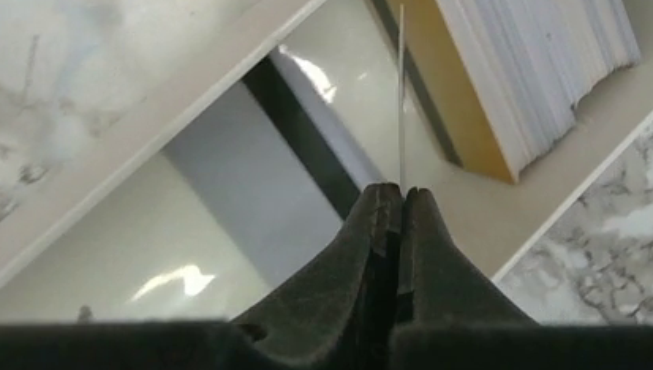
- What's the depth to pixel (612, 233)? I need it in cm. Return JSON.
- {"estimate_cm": 31.4}
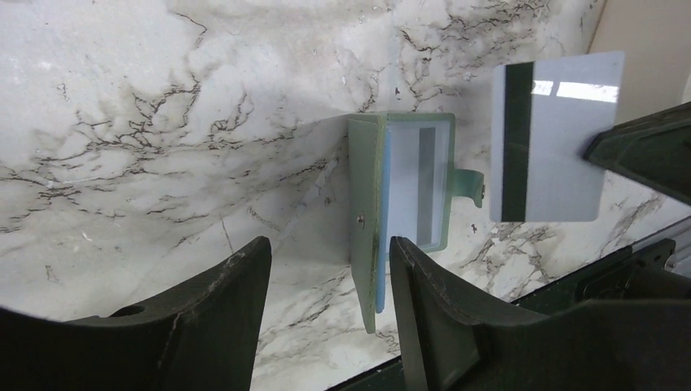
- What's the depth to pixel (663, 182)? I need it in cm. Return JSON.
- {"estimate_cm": 15.8}
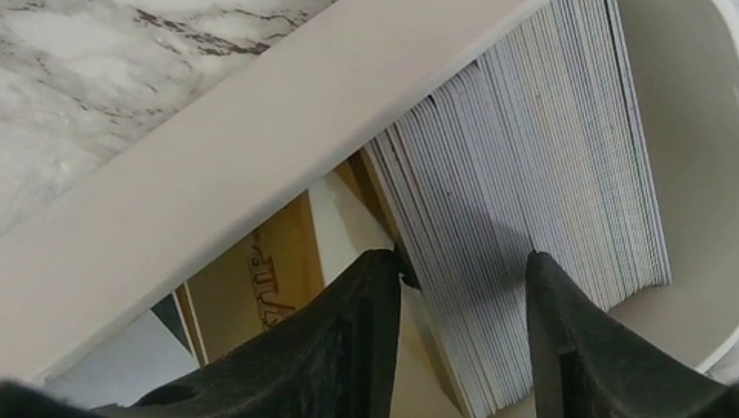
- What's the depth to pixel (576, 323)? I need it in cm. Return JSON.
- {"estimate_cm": 9.4}
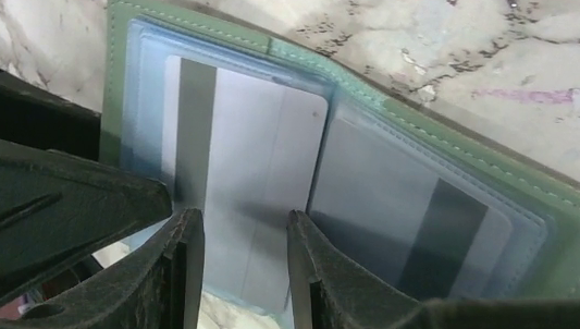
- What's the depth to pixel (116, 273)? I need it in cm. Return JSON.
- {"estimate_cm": 9.1}
